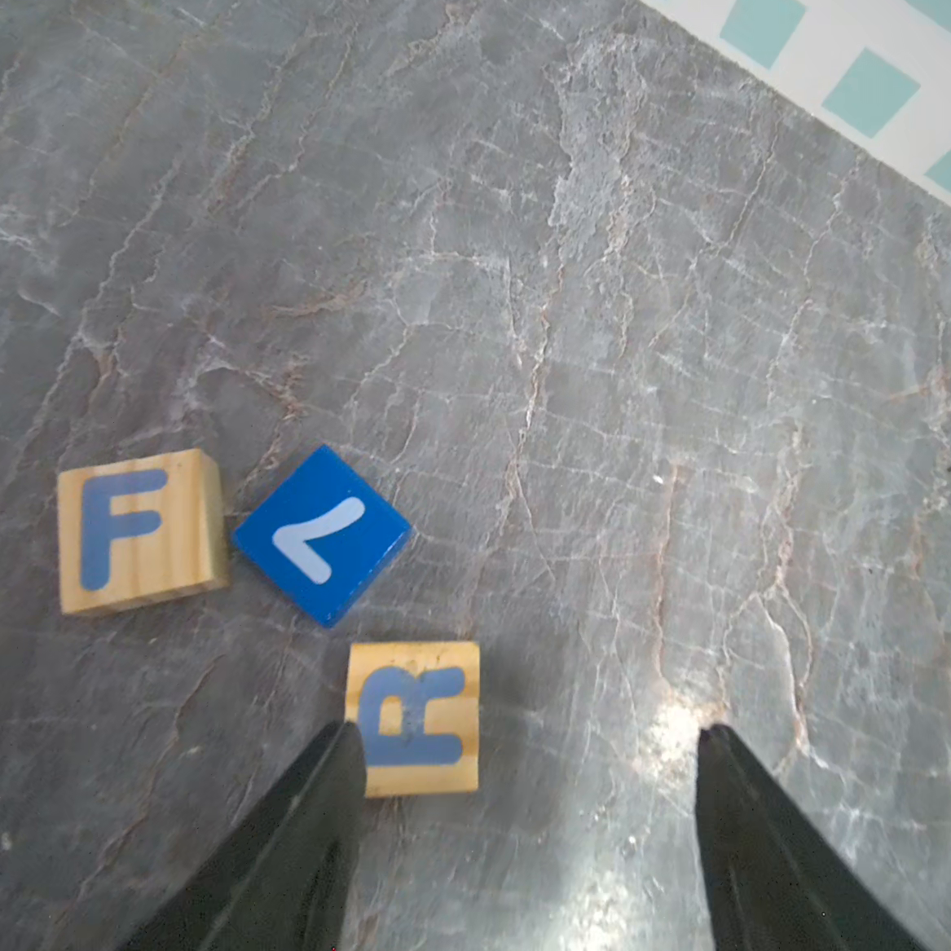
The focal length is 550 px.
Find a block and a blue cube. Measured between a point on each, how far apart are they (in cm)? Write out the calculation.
Block: at (140, 514), depth ≈ 12.3 cm
Blue cube: at (325, 531), depth ≈ 12.9 cm
Difference in the image plane ≈ 4.0 cm
Depth difference = 12.9 - 12.3 = 0.6 cm
Total distance = sqrt(difference in the image plane^2 + depth difference^2) = sqrt(4.0^2 + 0.6^2) = 4.0 cm
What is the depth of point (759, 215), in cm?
20.7
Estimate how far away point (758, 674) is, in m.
0.155
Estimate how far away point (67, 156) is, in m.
0.160
